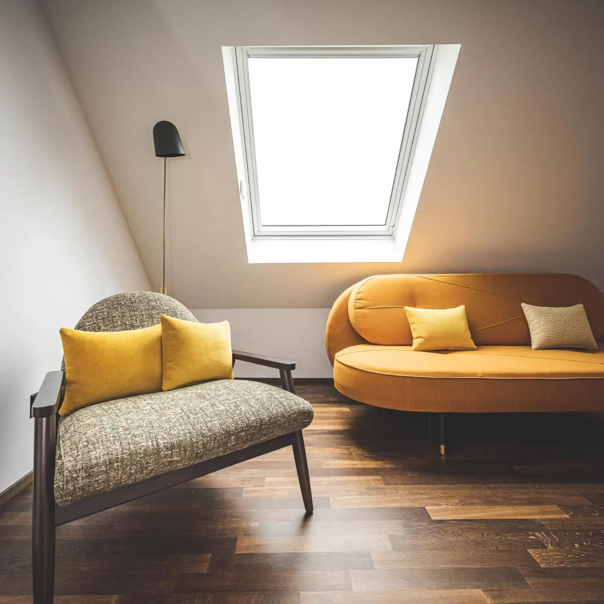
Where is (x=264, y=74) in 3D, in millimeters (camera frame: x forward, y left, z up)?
(2486, 230, 1403)

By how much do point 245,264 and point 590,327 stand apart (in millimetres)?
2413

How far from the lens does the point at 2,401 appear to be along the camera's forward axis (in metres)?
1.65

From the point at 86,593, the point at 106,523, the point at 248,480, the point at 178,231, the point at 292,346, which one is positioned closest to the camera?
the point at 86,593

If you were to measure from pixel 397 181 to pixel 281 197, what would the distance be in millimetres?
866

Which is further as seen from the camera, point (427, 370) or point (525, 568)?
point (427, 370)

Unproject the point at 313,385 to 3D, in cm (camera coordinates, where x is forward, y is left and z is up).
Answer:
(329, -9, -68)

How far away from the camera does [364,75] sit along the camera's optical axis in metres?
2.53

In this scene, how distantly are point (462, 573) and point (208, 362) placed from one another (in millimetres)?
1236

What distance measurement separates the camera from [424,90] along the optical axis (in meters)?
2.49

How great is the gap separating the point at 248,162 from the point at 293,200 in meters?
0.45

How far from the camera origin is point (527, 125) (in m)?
2.32

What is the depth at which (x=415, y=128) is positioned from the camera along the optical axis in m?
2.66

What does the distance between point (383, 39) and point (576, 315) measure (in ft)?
6.77

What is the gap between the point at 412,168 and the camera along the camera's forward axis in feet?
9.14

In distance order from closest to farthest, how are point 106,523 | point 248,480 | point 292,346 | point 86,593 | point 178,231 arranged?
point 86,593 → point 106,523 → point 248,480 → point 178,231 → point 292,346

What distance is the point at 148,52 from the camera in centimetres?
199

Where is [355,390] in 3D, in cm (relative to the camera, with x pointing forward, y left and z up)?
(222, -30, -49)

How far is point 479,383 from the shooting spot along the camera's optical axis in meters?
2.06

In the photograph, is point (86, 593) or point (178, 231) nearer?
point (86, 593)

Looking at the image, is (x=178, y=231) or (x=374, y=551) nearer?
(x=374, y=551)

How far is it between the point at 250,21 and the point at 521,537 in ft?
8.02

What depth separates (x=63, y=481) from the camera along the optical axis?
3.63ft
